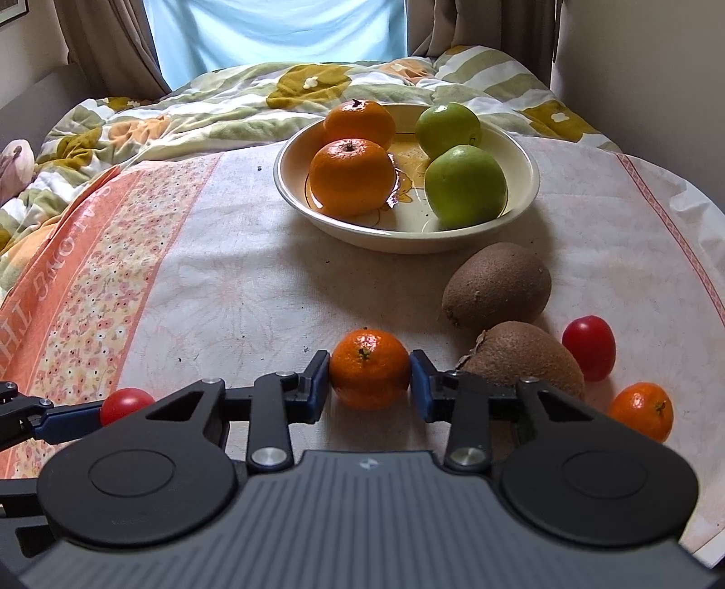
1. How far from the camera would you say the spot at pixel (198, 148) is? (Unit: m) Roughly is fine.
0.73 m
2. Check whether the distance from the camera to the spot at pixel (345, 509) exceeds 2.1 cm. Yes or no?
Yes
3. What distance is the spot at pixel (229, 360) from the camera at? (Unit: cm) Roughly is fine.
17 cm
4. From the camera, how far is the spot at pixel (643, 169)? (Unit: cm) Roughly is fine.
28 cm
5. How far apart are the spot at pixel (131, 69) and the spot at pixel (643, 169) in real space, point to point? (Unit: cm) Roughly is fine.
176 cm
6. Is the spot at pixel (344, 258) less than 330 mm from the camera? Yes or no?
Yes
